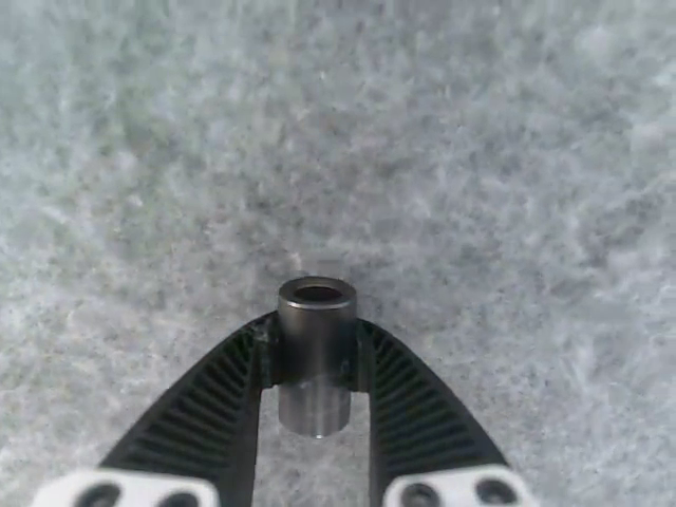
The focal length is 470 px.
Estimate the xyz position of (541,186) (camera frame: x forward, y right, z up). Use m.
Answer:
(0.119, 0.048, 0.017)

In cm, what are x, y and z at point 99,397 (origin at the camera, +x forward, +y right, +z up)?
(13.5, -7.0, -4.1)

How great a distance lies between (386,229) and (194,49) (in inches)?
2.47

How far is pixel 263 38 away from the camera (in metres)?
0.111

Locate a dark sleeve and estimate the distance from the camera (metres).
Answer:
[317, 317], 0.107 metres

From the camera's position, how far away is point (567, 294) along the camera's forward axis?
0.414 ft

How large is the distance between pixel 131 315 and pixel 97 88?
0.191 ft

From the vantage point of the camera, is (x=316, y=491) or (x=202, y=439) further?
(x=316, y=491)

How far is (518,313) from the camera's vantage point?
12.8 cm

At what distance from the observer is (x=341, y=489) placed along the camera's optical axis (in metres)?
0.141

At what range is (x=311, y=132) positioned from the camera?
0.117 metres

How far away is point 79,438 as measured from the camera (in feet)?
0.453

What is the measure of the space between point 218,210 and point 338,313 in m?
0.042

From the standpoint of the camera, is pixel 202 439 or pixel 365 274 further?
pixel 365 274

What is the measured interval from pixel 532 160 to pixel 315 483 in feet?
0.356

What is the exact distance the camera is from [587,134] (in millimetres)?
116

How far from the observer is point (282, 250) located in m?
0.124

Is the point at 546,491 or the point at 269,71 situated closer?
the point at 269,71
